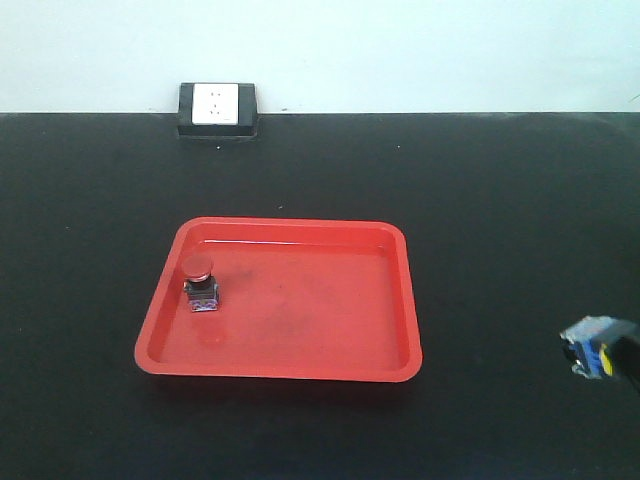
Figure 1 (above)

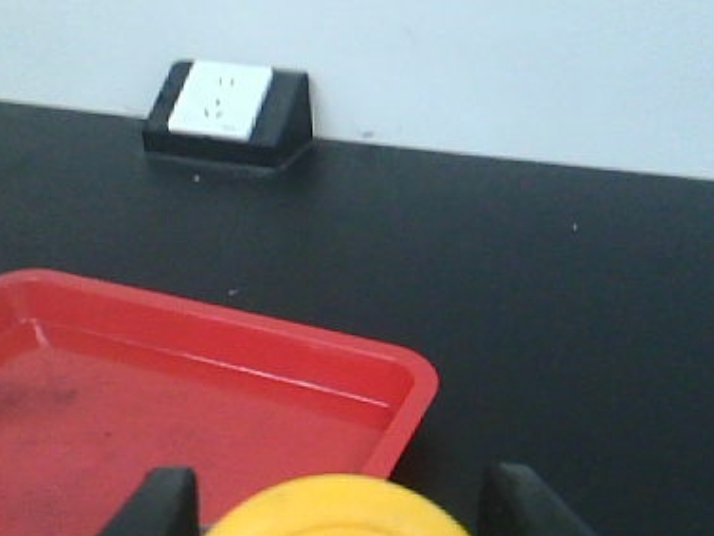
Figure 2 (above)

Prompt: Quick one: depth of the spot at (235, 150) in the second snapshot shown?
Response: ~89.8 cm.

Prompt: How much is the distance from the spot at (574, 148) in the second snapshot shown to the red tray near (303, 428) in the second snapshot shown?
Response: ~45.6 cm.

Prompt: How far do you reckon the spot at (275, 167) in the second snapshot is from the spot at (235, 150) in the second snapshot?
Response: ~4.1 cm.

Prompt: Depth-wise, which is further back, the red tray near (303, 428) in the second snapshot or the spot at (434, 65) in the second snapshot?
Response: The spot at (434, 65) in the second snapshot.

